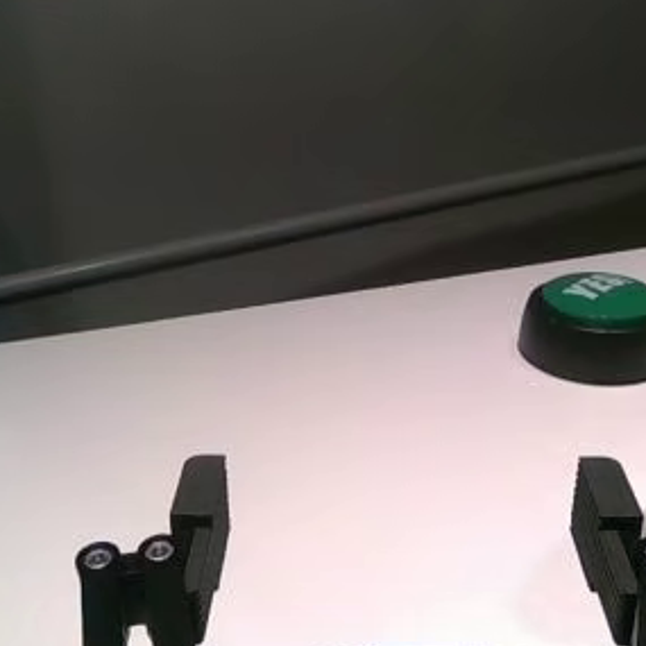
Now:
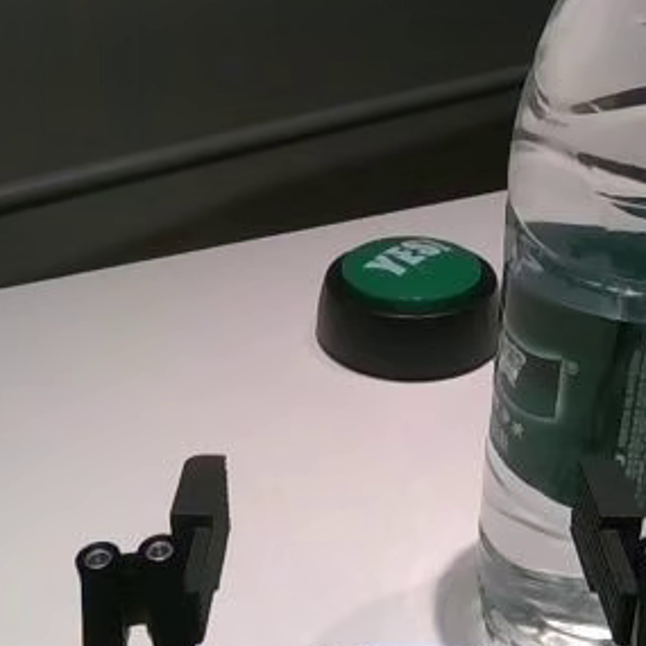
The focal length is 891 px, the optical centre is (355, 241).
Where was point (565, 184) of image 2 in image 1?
moved
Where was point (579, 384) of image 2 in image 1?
moved
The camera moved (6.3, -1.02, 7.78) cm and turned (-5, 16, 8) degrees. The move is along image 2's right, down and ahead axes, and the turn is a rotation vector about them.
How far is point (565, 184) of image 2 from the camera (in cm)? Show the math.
Same point in image 1: it moved, so can't triangulate
Depth by eye ≈ 18.5 cm
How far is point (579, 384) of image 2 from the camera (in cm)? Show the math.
Same point in image 1: it moved, so can't triangulate
Depth by eye ≈ 20.0 cm
